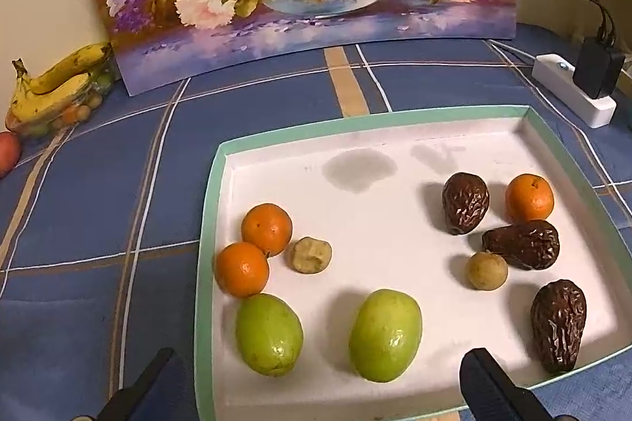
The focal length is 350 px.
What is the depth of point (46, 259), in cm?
28.6
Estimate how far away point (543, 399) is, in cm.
17.3
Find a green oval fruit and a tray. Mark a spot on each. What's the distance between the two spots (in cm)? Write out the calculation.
Green oval fruit: at (385, 337), depth ≈ 17.7 cm
Tray: at (359, 184), depth ≈ 27.9 cm
Gap across the image ≈ 9.9 cm
Depth gap = 27.9 − 17.7 = 10.2 cm
Distance = √(gap across the image² + depth gap²) = √(9.9² + 10.2²) = 14.2 cm
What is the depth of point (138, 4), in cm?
34.5
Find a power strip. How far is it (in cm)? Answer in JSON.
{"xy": [554, 72], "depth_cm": 31.8}
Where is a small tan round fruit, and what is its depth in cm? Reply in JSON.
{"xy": [487, 269], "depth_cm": 20.1}
